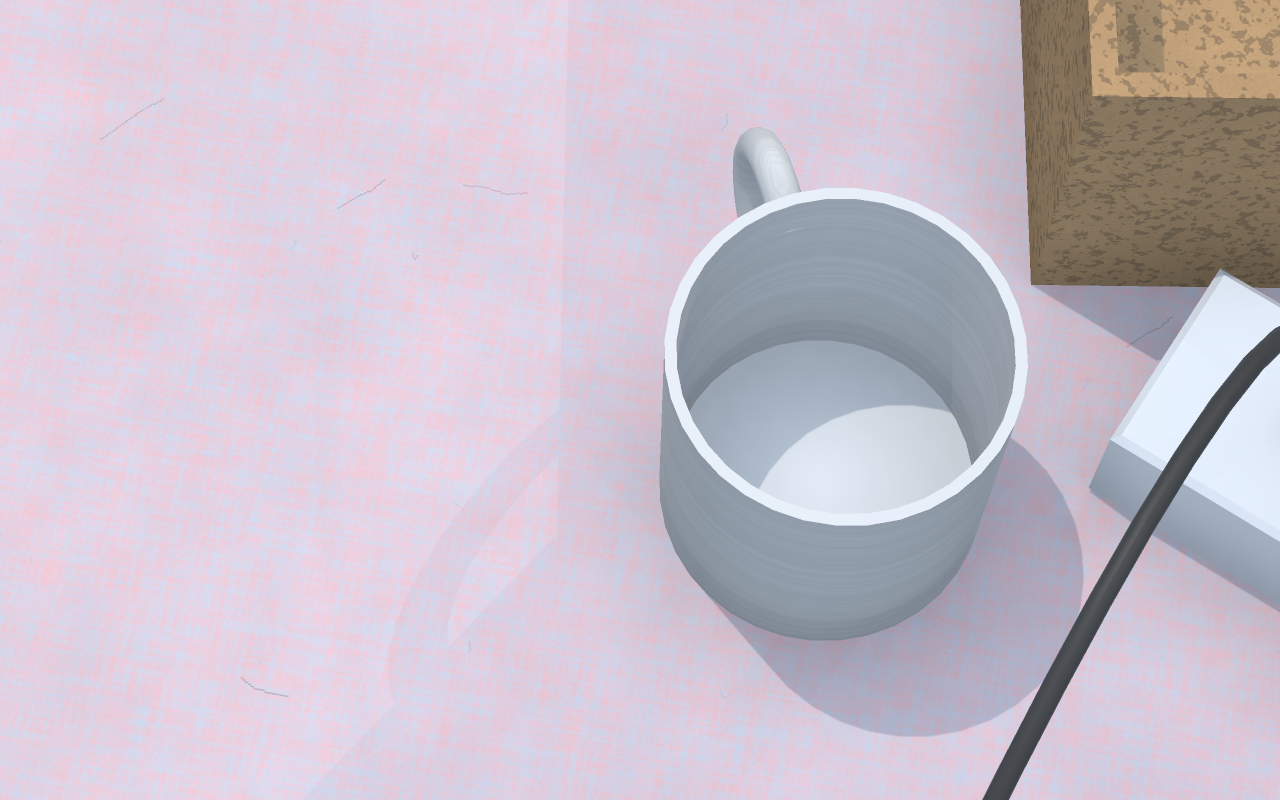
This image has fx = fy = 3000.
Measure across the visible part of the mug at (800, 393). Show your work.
Real size ≈ 8.8 cm
Edge pixels: (665, 338), (996, 473)
Size in the image = sqrt((996 - 665)^2 + (473 - 338)^2) = 357 px
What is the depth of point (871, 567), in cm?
75.9
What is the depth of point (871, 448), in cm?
83.4
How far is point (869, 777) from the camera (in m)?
0.805
